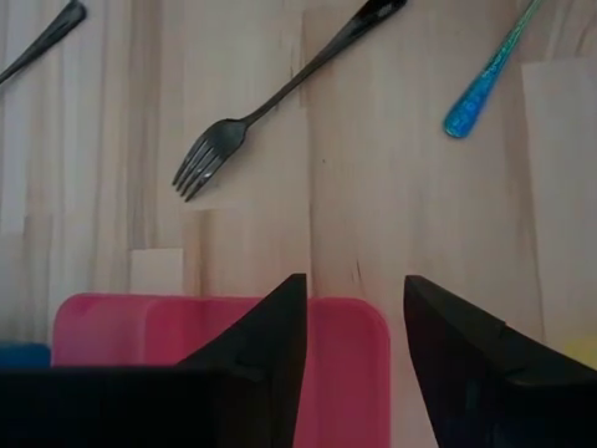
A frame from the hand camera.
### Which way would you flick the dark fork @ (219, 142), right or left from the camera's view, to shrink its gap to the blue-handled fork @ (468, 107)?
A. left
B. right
B

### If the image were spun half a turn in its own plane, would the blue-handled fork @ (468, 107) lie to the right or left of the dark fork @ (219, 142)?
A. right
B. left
B

